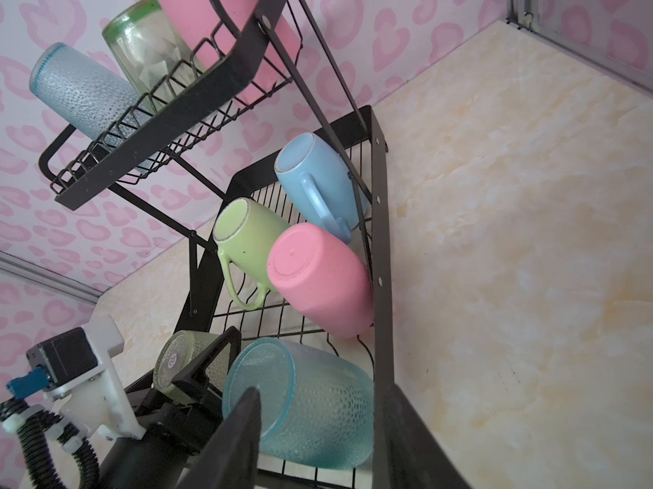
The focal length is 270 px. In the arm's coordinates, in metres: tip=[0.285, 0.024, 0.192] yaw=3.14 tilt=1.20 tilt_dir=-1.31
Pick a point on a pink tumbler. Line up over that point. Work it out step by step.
Pink tumbler: at (318, 279)
Spot straight below the gripper: (447, 441)
Error right in the image ≈ -0.044 m
Error up in the image ≈ 0.093 m
Image right, in the arm's axes = (cos(yaw), sin(yaw)) = (cos(3.14), sin(3.14)) = (-1.000, 0.002)
Image up, in the arm's axes = (-sin(yaw), cos(yaw)) = (-0.002, -1.000)
Move = error right × image right + error up × image up = -0.044 × (-1.000, 0.002) + 0.093 × (-0.002, -1.000) = (0.044, -0.093) m
New position = tip + move = (0.285, 0.024) + (0.044, -0.093) = (0.329, -0.069) m
Distance to move = √(0.044² + (-0.093)²) = 0.103 m
Lined up already (within 0.02 m)? 0.103 ≥ 0.02, so no
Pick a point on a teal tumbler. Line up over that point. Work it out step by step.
Teal tumbler: at (310, 406)
Spot straight below the gripper: (447, 441)
Error right in the image ≈ -0.049 m
Error up in the image ≈ 0.011 m
Image right, in the arm's axes = (cos(yaw), sin(yaw)) = (cos(3.14), sin(3.14)) = (-1.000, 0.002)
Image up, in the arm's axes = (-sin(yaw), cos(yaw)) = (-0.002, -1.000)
Move = error right × image right + error up × image up = -0.049 × (-1.000, 0.002) + 0.011 × (-0.002, -1.000) = (0.049, -0.011) m
New position = tip + move = (0.285, 0.024) + (0.049, -0.011) = (0.334, 0.013) m
Distance to move = √(0.049² + (-0.011)²) = 0.050 m
Lined up already (within 0.02 m)? 0.050 ≥ 0.02, so no
